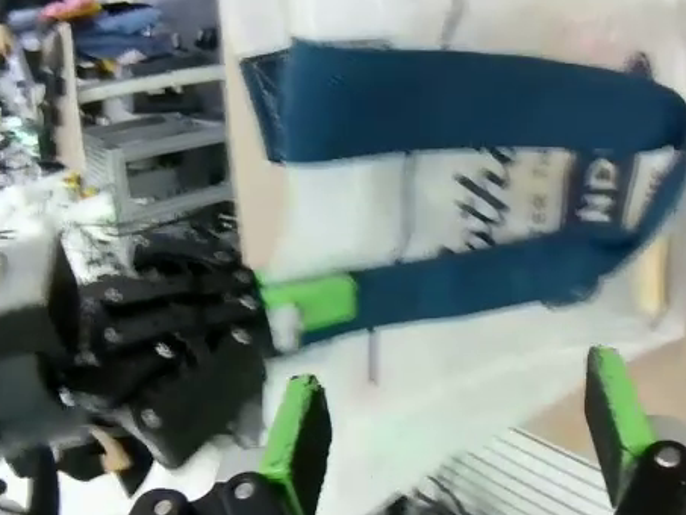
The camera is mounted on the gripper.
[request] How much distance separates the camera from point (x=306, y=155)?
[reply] 16.2 cm
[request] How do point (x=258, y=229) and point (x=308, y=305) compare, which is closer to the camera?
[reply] point (x=308, y=305)
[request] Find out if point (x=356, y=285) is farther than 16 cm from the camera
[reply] yep
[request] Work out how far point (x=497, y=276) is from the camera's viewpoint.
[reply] 25.2 cm
